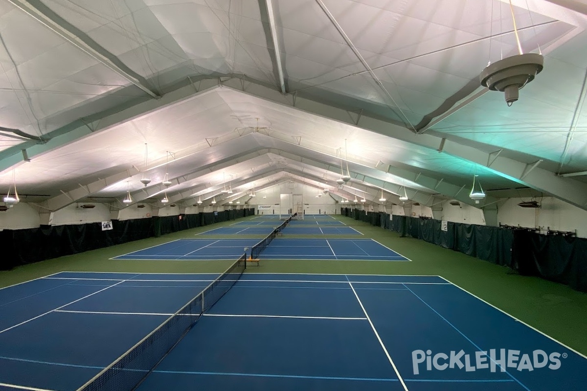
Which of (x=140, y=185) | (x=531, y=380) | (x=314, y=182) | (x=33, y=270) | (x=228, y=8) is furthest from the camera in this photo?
(x=314, y=182)

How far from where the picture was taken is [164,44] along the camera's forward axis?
7449 millimetres

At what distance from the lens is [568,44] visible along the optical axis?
418 centimetres

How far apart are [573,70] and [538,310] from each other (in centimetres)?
684

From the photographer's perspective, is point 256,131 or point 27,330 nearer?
point 27,330

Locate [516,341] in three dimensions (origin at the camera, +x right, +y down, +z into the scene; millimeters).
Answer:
(4974, 3263, 6258)

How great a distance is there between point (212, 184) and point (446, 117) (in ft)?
89.4

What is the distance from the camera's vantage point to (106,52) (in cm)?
698

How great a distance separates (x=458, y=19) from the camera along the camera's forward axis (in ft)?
15.1

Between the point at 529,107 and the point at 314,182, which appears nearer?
the point at 529,107

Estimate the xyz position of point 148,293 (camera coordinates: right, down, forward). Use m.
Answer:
(-5.17, 3.49, 10.01)

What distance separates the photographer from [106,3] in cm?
557

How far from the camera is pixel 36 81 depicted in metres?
6.95

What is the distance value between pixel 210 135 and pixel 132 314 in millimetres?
9875

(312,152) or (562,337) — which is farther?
(312,152)

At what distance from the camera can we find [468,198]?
16625 millimetres

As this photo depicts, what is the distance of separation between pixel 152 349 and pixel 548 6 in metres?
8.45

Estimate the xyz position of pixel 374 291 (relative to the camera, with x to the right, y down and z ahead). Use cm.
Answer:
(292, 347, 1013)

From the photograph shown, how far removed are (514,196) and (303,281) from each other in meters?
12.3

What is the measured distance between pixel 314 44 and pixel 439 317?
7.77m

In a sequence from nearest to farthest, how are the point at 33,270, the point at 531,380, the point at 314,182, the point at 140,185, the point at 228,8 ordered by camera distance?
the point at 531,380 → the point at 228,8 → the point at 33,270 → the point at 140,185 → the point at 314,182

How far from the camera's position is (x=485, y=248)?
1533 cm

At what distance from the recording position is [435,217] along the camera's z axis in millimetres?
23359
